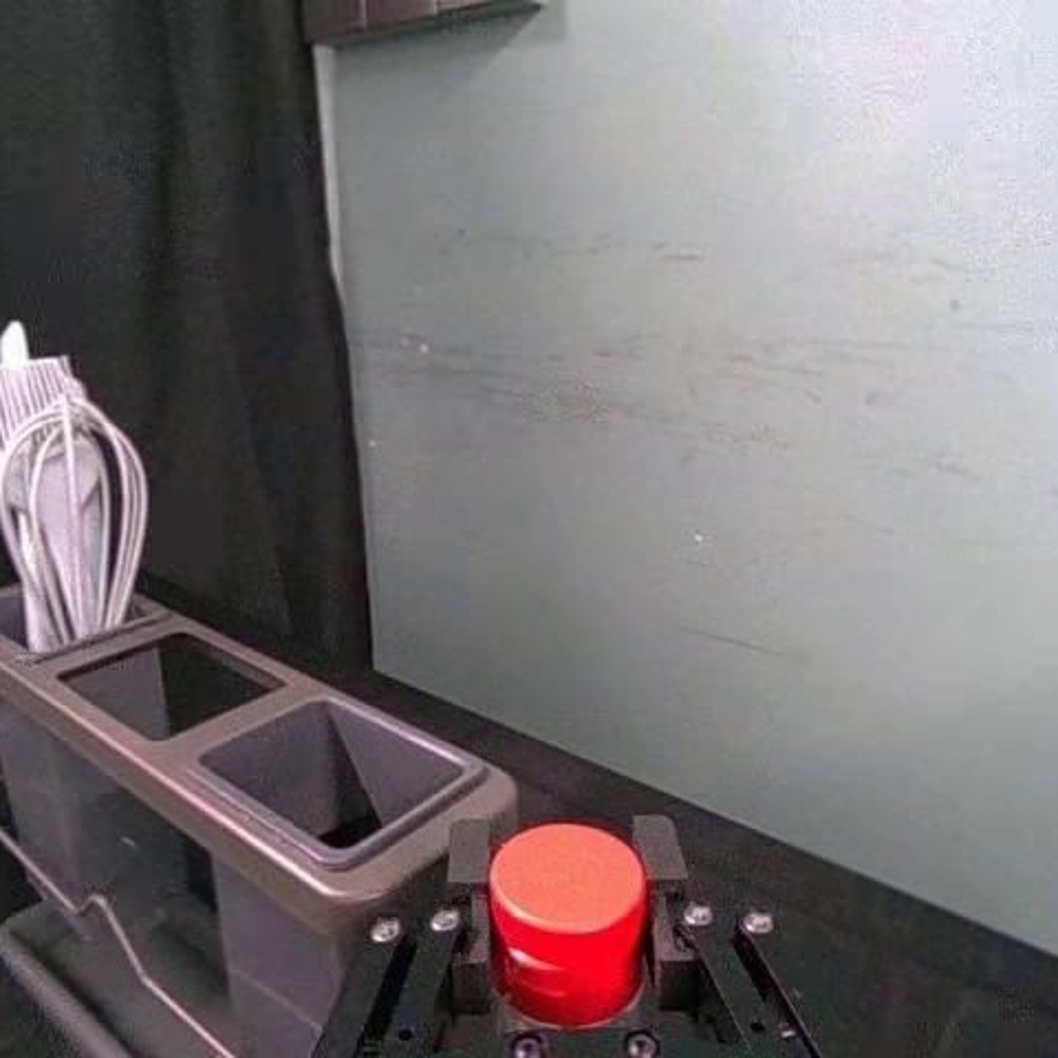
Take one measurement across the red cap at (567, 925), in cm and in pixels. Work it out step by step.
Real span ≈ 2.3 cm
Endpoints: (494, 925), (642, 925)
Apparent span = 642 − 494 = 148 px
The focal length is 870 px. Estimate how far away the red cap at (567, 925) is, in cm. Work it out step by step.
Depth = focal length × real span ÷ apparent span = 870 × 2.3 ÷ 148 = 13.5 cm
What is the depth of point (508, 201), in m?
0.793
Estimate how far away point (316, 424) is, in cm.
96.0
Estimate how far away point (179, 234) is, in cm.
86.5
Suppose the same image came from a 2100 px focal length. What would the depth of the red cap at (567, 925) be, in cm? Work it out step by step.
Depth = focal length × real span ÷ apparent span = 2100 × 2.3 ÷ 148 = 32.6 cm
